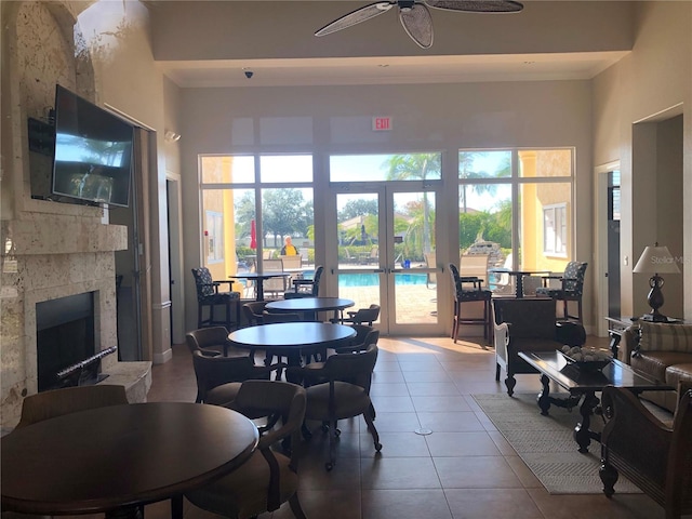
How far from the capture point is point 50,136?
3.64 m

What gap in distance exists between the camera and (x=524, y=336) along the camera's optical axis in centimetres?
551

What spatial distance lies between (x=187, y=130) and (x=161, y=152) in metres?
1.60

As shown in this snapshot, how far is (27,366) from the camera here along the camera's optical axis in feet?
10.7

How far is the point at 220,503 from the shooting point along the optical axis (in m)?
2.23

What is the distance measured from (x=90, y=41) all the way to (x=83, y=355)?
2849 millimetres

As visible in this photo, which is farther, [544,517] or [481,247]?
[481,247]

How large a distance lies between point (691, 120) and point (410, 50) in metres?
3.41

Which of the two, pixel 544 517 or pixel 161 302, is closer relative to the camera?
pixel 544 517

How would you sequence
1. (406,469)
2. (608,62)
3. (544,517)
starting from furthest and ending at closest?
(608,62) > (406,469) > (544,517)

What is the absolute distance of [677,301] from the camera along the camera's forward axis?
256 inches

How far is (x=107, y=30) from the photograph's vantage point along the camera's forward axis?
5.15 m

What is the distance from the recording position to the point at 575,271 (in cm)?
756

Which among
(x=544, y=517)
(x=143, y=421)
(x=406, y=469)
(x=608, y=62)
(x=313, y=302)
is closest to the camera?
(x=143, y=421)

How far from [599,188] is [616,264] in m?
1.29

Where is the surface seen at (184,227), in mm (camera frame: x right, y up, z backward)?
(-2630, 519, -8180)

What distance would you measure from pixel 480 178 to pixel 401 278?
6.82 feet

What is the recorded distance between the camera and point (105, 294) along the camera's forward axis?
15.0 feet

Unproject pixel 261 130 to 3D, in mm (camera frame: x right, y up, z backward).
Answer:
(-1372, 2089, -8125)

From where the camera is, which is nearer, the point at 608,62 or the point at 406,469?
the point at 406,469

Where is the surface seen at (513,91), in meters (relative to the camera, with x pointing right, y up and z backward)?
(2.68, 2.70, -8.07)

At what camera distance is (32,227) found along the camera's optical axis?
3283 millimetres

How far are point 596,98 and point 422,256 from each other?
3.69 metres
